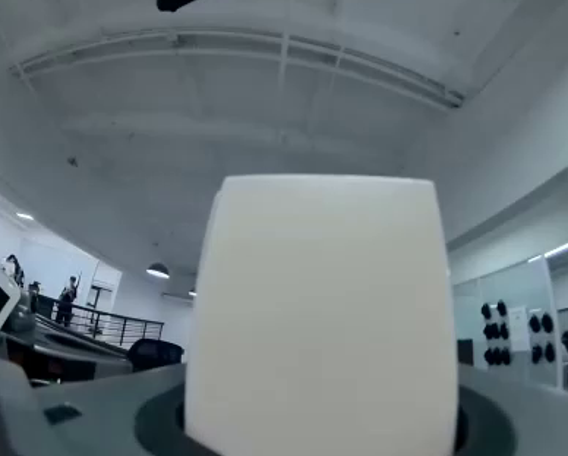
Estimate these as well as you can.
[INFO] farther of the surface at (360, 35) and the surface at (463, 330): the surface at (463, 330)
[INFO] viewer distance to the surface at (461, 310): 10 feet
[INFO] range to the surface at (240, 106): 8 feet
